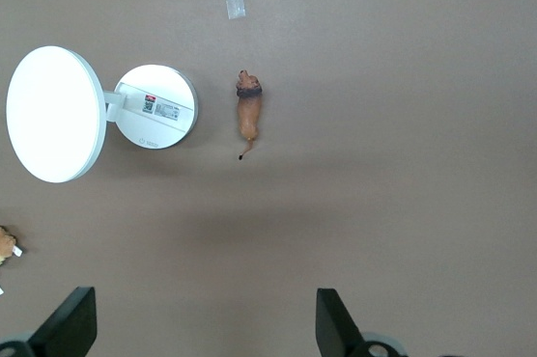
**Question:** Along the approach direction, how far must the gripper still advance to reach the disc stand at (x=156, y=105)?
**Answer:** 0.370 m

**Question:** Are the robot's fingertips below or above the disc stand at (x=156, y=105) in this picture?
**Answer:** below

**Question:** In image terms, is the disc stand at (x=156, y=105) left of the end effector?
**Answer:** yes

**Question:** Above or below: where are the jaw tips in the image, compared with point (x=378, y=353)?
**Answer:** above

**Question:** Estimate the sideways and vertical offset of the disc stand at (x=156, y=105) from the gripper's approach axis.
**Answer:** left: 0.094 m; up: 0.100 m

